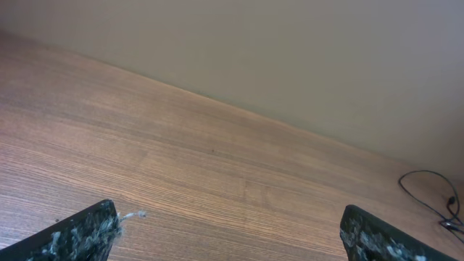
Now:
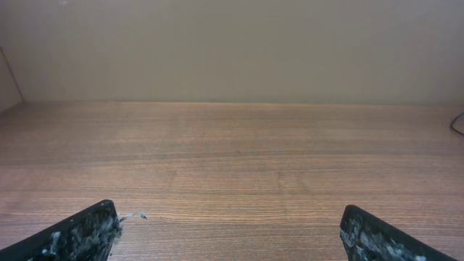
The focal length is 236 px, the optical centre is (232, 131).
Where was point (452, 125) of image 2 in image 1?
[400, 180]
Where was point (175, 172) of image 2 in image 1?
[145, 152]
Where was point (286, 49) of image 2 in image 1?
[283, 68]
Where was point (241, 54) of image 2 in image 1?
[241, 57]
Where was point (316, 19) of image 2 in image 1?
[318, 49]
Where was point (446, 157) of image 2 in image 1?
[390, 207]
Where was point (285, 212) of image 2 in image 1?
[244, 220]
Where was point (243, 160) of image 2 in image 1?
[215, 160]
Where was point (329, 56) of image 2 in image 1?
[318, 87]
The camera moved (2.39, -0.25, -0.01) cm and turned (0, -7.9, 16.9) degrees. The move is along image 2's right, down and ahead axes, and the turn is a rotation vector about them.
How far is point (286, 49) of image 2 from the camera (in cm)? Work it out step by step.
Same point in image 1: (283, 68)
Lens distortion: small
With the camera's turn undone = (283, 68) rotated by (0, 7.9, -16.9) degrees = (296, 48)
Parallax in x = 296 - 286 = 10 px
Pixels from centre = 296 - 232 = 64 px
Depth = (focal length * move right - pixels from centre * move ahead) / parallax = (236 * 2.39 - 64 * (-0.01)) / 10 = (564.04 - (-0.64)) / 10 = 564.68 / 10 = 56.5 cm
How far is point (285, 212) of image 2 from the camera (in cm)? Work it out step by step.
Same point in image 1: (244, 220)
Lens distortion: small
With the camera's turn undone = (244, 220) rotated by (0, 7.9, -16.9) degrees = (303, 210)
Parallax in x = 303 - 285 = 18 px
Pixels from centre = 303 - 232 = 71 px
Depth = (focal length * move right - pixels from centre * move ahead) / parallax = (236 * 2.39 - 71 * (-0.01)) / 18 = (564.04 - (-0.71)) / 18 = 564.75 / 18 = 31.4 cm
